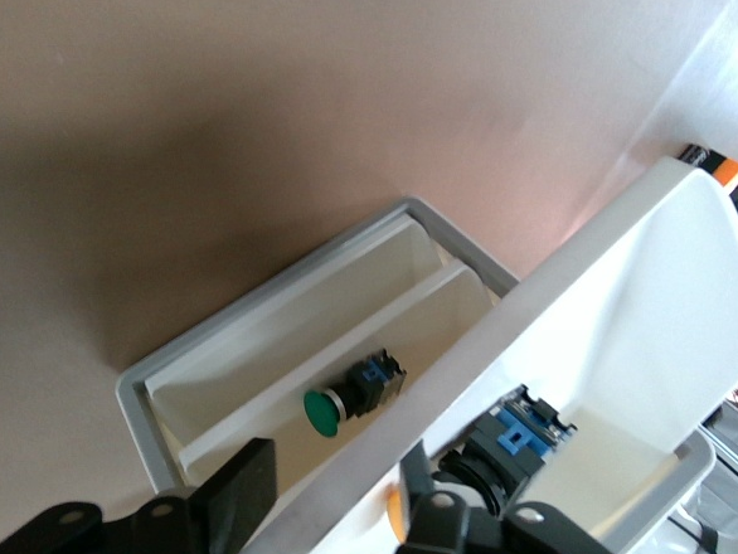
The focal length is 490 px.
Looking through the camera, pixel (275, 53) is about twenty-seven centimetres away.
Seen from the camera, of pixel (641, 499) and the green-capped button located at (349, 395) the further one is the green-capped button located at (349, 395).
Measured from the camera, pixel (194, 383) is thirty-eight centimetres away.
